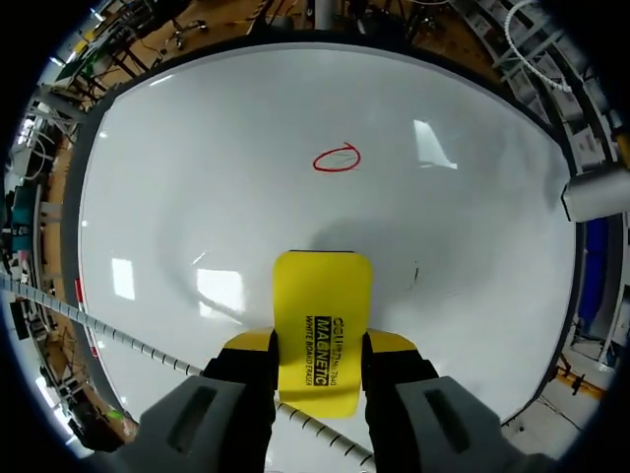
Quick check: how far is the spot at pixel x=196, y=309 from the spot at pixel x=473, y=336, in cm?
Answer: 27.5 centimeters
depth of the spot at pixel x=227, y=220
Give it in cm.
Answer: 15.3 centimeters
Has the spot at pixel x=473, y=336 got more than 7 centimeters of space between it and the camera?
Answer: yes
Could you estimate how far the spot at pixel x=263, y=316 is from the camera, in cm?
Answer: 15.4 centimeters
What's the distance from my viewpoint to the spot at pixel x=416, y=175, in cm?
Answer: 15.4 centimeters
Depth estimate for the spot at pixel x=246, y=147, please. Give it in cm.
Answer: 15.2 centimeters
